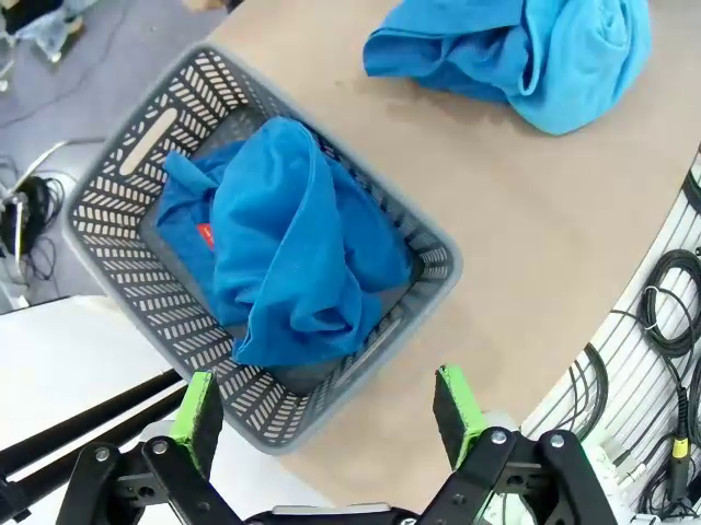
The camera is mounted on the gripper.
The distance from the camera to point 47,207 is 1380 mm.
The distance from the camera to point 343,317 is 353 mm.
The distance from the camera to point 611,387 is 514 mm.
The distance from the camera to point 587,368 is 515 mm.
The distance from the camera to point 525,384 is 397 mm.
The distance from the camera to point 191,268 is 413 mm.
